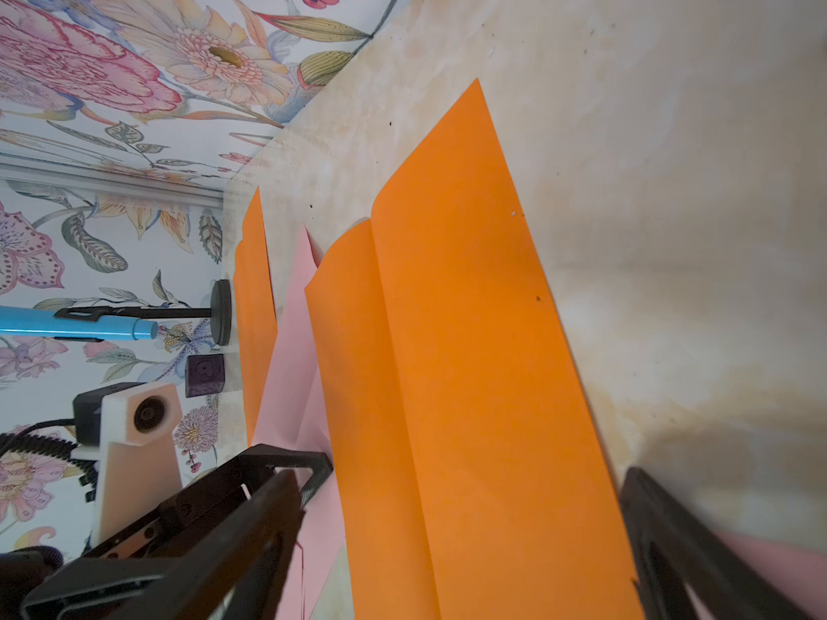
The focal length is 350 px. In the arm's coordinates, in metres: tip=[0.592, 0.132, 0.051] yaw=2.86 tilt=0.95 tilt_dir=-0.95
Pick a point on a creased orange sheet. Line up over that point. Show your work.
Creased orange sheet: pixel (475, 483)
Spot straight below the gripper: (540, 460)
Error right in the image ≈ -0.032 m
Error up in the image ≈ -0.018 m
Image right, in the arm's axes = (cos(yaw), sin(yaw)) = (cos(2.86), sin(2.86)) = (-0.961, 0.278)
Image up, in the arm's axes = (-sin(yaw), cos(yaw)) = (-0.278, -0.961)
Move = error right × image right + error up × image up = -0.032 × (-0.961, 0.278) + (-0.018) × (-0.278, -0.961) = (0.036, 0.008) m
New position = tip + move = (0.592, 0.132) + (0.036, 0.008) = (0.628, 0.140) m
Length of the move = √(0.036² + 0.008²) = 0.037 m
Lined up to begin with (within 0.02 m)? 0.037 ≥ 0.02, so no
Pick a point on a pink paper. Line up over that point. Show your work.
Pink paper: pixel (292, 427)
Spot straight below the gripper: (540, 460)
Error right in the image ≈ -0.275 m
Error up in the image ≈ -0.048 m, ignoring height (the point only appears above the landing spot because of the viewpoint)
Image right, in the arm's axes = (cos(yaw), sin(yaw)) = (cos(2.86), sin(2.86)) = (-0.961, 0.278)
Image up, in the arm's axes = (-sin(yaw), cos(yaw)) = (-0.278, -0.961)
Move = error right × image right + error up × image up = -0.275 × (-0.961, 0.278) + (-0.048) × (-0.278, -0.961) = (0.278, -0.030) m
New position = tip + move = (0.592, 0.132) + (0.278, -0.030) = (0.870, 0.102) m
Length of the move = √(0.278² + (-0.030)²) = 0.280 m
Lined up to begin with (within 0.02 m)? 0.280 ≥ 0.02, so no
